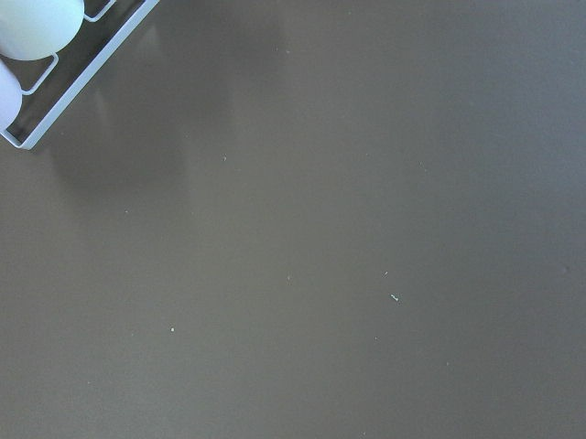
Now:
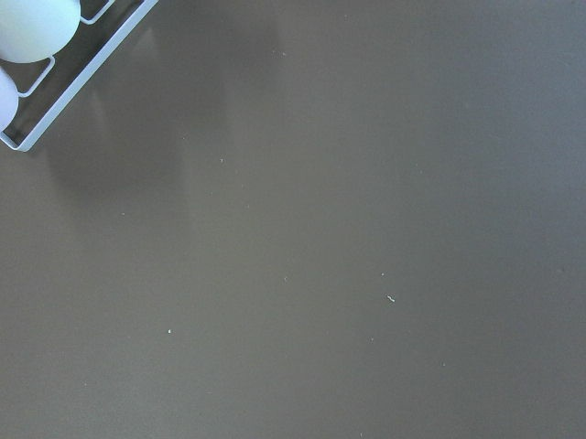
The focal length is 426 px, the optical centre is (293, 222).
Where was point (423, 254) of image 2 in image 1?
[427, 253]
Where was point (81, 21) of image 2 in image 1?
[85, 19]
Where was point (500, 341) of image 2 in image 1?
[504, 341]
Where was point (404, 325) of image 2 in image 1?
[407, 324]
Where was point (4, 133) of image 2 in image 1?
[7, 130]
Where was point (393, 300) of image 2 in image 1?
[396, 299]
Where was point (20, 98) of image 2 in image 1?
[24, 96]
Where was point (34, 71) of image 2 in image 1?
[37, 69]
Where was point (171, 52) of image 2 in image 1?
[174, 50]
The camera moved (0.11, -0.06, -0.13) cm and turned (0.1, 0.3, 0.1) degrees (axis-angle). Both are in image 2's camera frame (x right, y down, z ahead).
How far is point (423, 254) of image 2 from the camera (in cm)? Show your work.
Match in image 1: (427, 253)
Lens distortion: small
With the camera's turn undone = (427, 253) rotated by (-0.1, -0.3, -0.1) degrees = (425, 253)
Disparity in x = 425 − 423 = 2 px, too small to triangulate
Estimated depth ≈ 39.1 cm
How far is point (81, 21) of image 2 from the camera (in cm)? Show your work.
Match in image 1: (85, 19)
Lens distortion: small
With the camera's turn undone = (85, 19) rotated by (-0.1, -0.3, -0.1) degrees = (82, 20)
Disparity in x = 82 − 81 = 1 px, too small to triangulate
Estimated depth ≈ 38.2 cm
